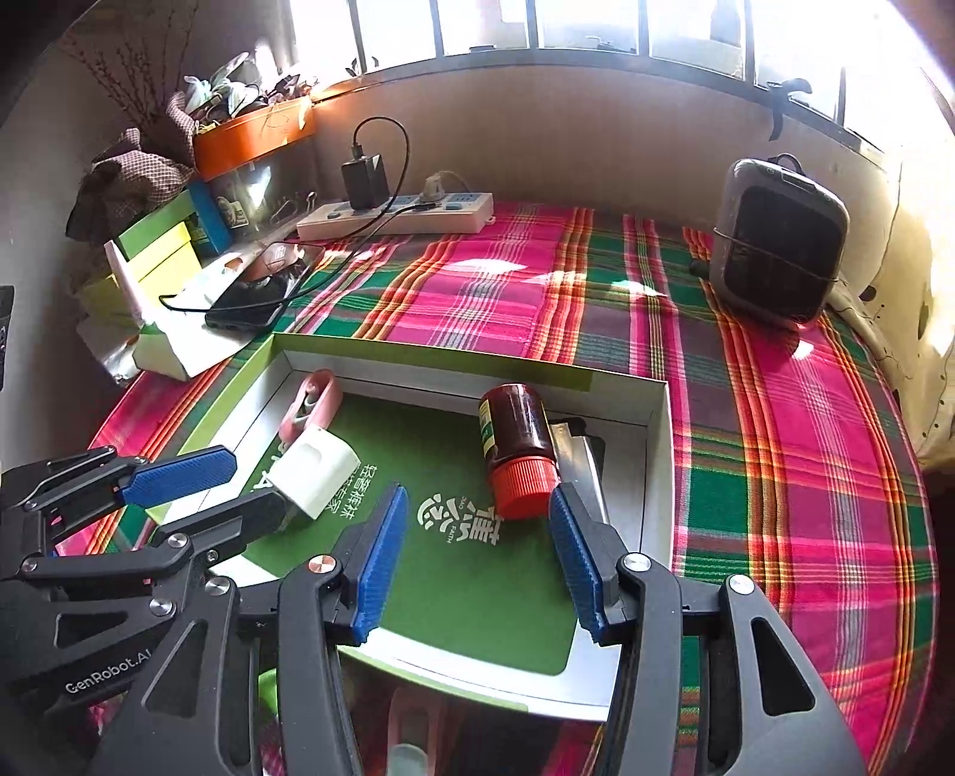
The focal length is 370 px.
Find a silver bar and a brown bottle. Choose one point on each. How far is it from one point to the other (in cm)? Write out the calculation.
Silver bar: at (582, 462), depth ≈ 16.3 cm
Brown bottle: at (517, 442), depth ≈ 15.1 cm
Offset across the image ≈ 3.4 cm
Depth offset = 16.3 - 15.1 = 1.2 cm
Total distance = sqrt(offset across the image^2 + depth offset^2) = sqrt(3.4^2 + 1.2^2) = 3.6 cm
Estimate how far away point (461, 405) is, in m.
0.20
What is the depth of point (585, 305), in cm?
26.4
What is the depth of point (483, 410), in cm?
17.0
